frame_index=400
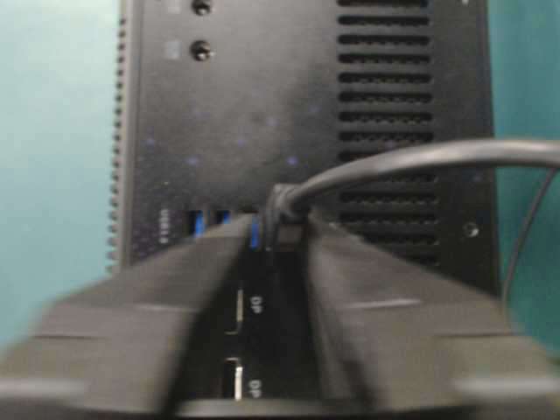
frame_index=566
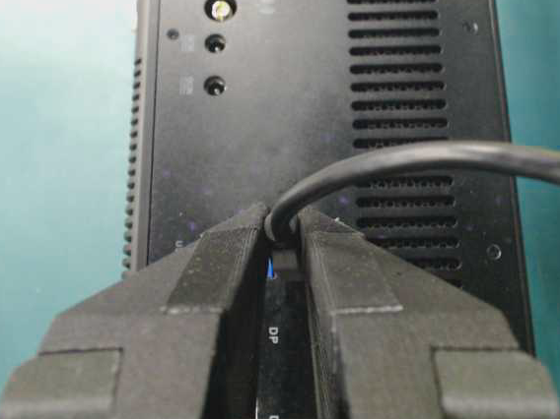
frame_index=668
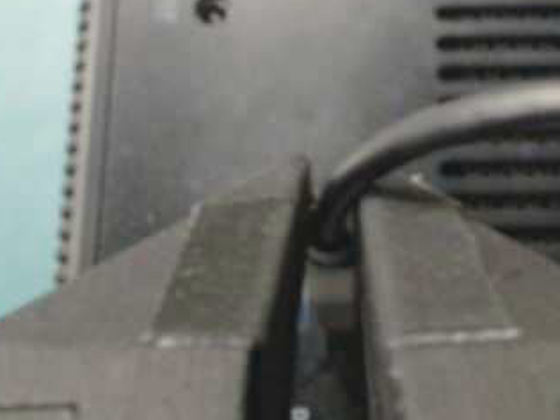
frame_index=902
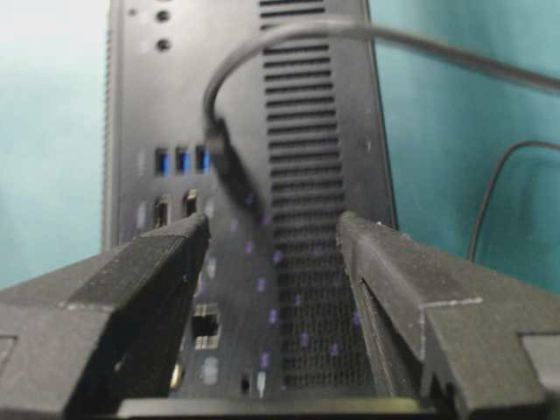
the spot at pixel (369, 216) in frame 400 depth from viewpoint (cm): 16.9
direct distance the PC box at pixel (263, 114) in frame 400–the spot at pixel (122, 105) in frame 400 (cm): 4.2
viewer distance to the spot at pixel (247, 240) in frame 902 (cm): 22.0
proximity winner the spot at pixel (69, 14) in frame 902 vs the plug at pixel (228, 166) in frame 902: plug at pixel (228, 166) in frame 902
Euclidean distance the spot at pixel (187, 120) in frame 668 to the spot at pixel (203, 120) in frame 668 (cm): 0.3
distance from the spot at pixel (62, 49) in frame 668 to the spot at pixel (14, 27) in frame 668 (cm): 1.9
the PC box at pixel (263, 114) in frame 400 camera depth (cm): 17.0
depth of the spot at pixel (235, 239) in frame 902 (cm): 22.0
